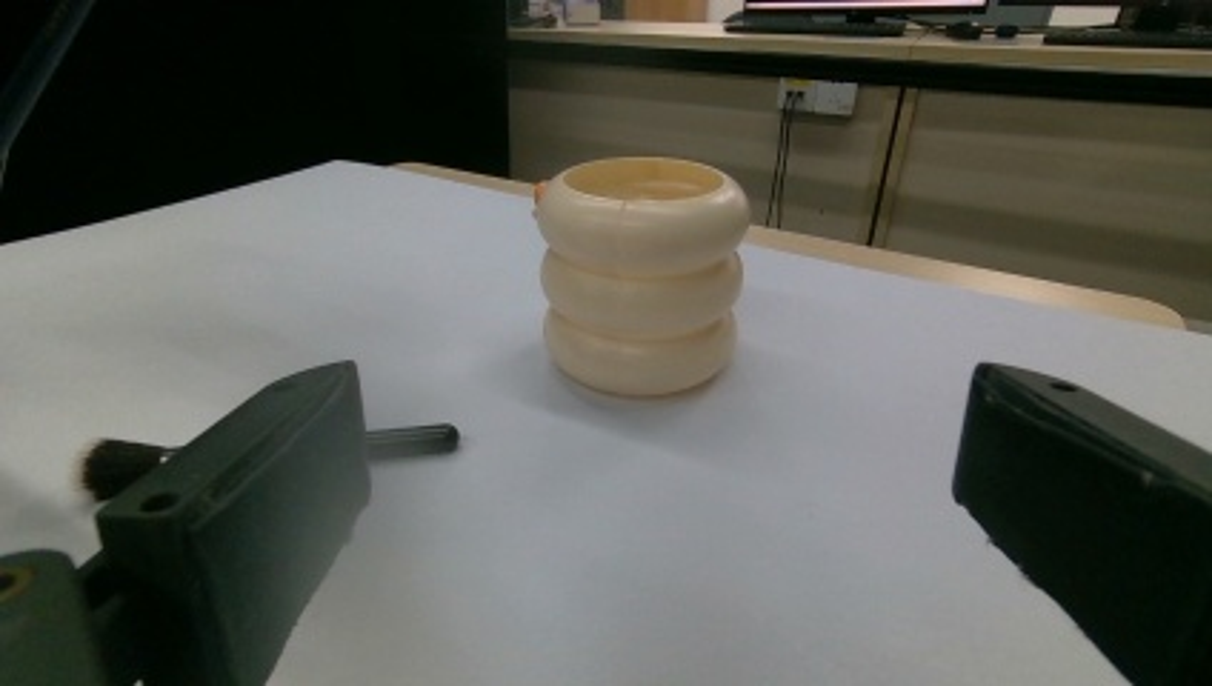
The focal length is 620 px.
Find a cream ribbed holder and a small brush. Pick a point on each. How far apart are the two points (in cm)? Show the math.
Cream ribbed holder: at (641, 218), depth ~ 26.2 cm
Small brush: at (115, 461), depth ~ 24.7 cm
Gap in the image plane ~ 23.4 cm
Depth gap = 26.2 - 24.7 = 1.5 cm
Distance = sqrt(gap in the image plane**2 + depth gap**2) = sqrt(23.4**2 + 1.5**2) = 23.4 cm
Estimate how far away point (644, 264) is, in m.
0.268
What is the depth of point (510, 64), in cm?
176.3
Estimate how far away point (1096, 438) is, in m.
0.064
